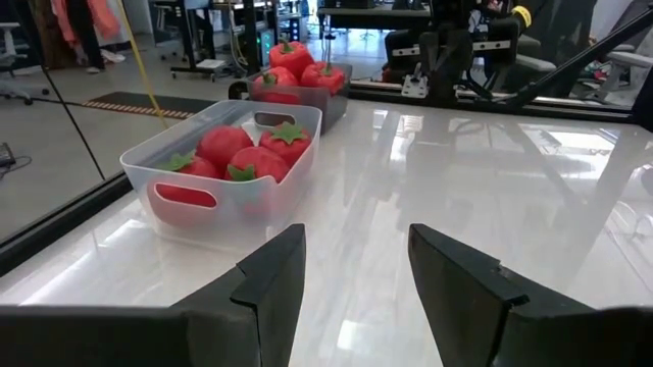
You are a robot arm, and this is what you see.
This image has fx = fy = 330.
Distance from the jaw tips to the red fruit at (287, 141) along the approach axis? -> Around 10.6 inches
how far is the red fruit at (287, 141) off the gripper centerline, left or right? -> Left by 2.3 inches
